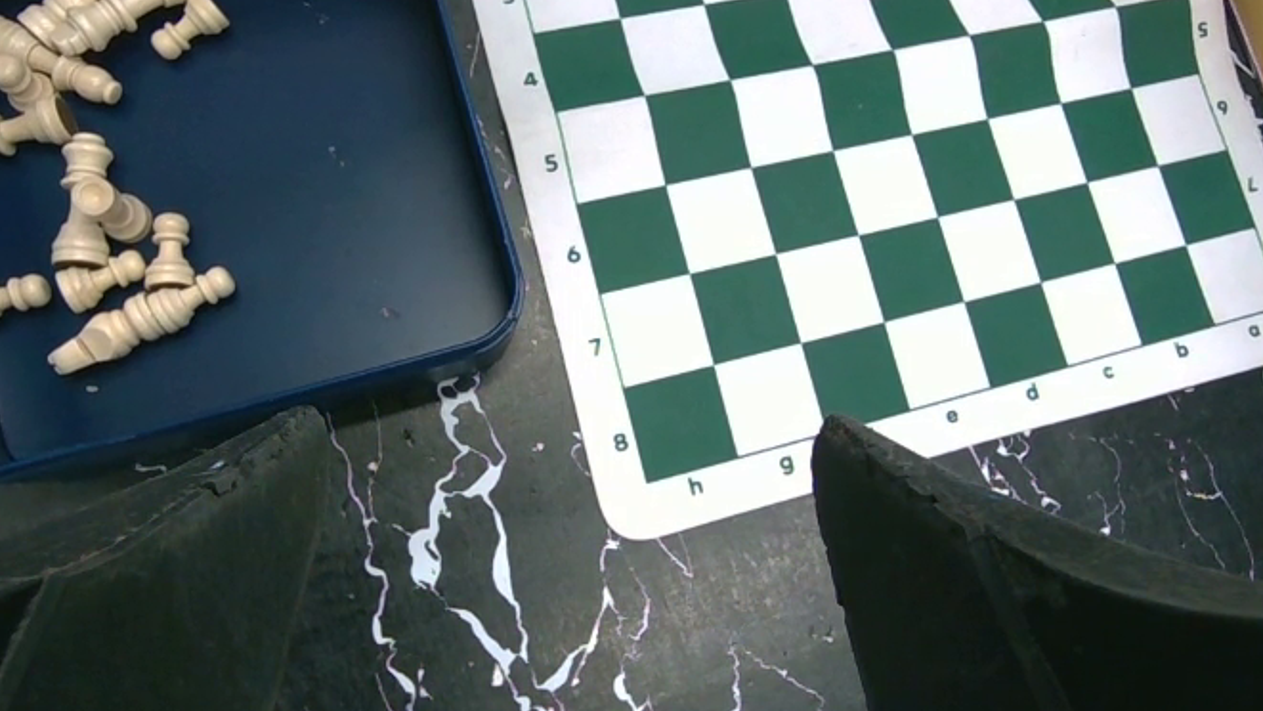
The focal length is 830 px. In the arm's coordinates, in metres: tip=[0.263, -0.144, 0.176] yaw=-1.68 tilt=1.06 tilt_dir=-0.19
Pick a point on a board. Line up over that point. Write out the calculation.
Board: pixel (908, 209)
Going straight down, the gripper lands at: (513, 457)
Offset right in the picture: about 0.162 m
Offset up in the picture: about 0.102 m
Picture right, in the arm's axes = (cos(yaw), sin(yaw)) = (cos(-1.68), sin(-1.68)) = (-0.109, -0.994)
Picture up, in the arm's axes = (-sin(yaw), cos(yaw)) = (0.994, -0.109)
Move = offset right * picture right + offset up * picture up = 0.162 * (-0.109, -0.994) + 0.102 * (0.994, -0.109) = (0.084, -0.172) m
Target = tip + move = (0.263, -0.144) + (0.084, -0.172) = (0.347, -0.316) m
Distance to move = sqrt(0.084^2 + (-0.172)^2) = 0.191 m
Lined up before the move (within 0.02 m)? 0.191 >= 0.02, so no
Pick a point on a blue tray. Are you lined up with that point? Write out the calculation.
Blue tray: pixel (329, 180)
Going straight down, the gripper lands at: (513, 457)
Offset right in the picture: about -0.072 m
Offset up in the picture: about 0.103 m
Picture right, in the arm's axes = (cos(yaw), sin(yaw)) = (cos(-1.68), sin(-1.68)) = (-0.109, -0.994)
Picture up, in the arm's axes = (-sin(yaw), cos(yaw)) = (0.994, -0.109)
Move = offset right * picture right + offset up * picture up = -0.072 * (-0.109, -0.994) + 0.103 * (0.994, -0.109) = (0.110, 0.060) m
Target = tip + move = (0.263, -0.144) + (0.110, 0.060) = (0.373, -0.084) m
Distance to move = sqrt(0.110^2 + 0.060^2) = 0.125 m
Lined up (within 0.02 m)? 0.125 >= 0.02, so no
